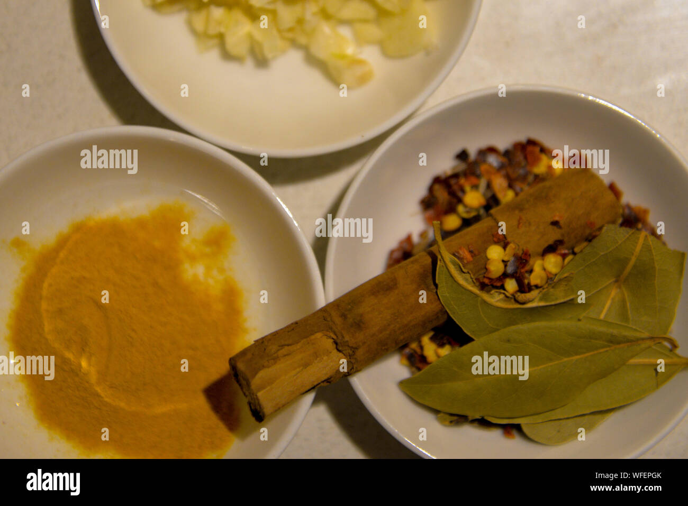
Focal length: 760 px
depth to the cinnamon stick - 0.150 meters
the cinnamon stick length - 0.082 meters
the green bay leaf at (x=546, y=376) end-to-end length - 0.052 meters
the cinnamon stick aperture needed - 0.014 meters
